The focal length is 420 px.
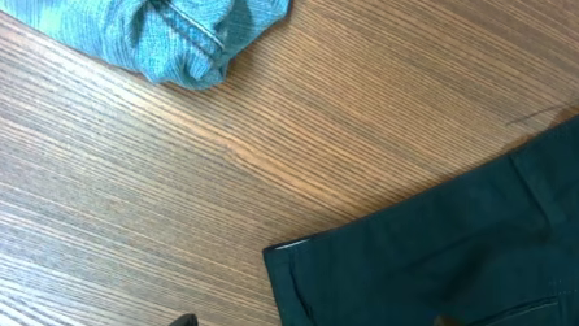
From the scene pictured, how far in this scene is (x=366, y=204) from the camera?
25.3 centimetres

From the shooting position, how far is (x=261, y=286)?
0.25m

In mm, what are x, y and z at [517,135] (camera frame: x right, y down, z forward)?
(145, -17, 259)

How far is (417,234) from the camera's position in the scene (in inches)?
9.94

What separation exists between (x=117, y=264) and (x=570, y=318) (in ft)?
0.96

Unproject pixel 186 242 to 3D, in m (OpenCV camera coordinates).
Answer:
(-0.059, 0.046, 0.245)

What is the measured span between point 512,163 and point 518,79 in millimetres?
52

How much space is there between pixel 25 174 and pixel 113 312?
0.294ft

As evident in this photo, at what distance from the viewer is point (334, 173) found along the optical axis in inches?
9.84

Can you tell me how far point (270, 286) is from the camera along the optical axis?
0.25m

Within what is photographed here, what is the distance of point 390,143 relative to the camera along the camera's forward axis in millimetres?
252

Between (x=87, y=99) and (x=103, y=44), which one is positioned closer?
(x=103, y=44)

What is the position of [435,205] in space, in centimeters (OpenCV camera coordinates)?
(9.0, 2.6, 25.3)

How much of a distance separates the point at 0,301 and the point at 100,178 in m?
0.09

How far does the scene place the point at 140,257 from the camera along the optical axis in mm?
243

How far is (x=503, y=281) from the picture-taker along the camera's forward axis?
259mm

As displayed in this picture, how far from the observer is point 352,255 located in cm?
24.9

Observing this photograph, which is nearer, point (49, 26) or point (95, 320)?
point (49, 26)

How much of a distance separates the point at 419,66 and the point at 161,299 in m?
0.20

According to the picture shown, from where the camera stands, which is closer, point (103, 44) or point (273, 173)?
point (103, 44)

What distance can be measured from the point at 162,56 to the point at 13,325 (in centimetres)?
17.5
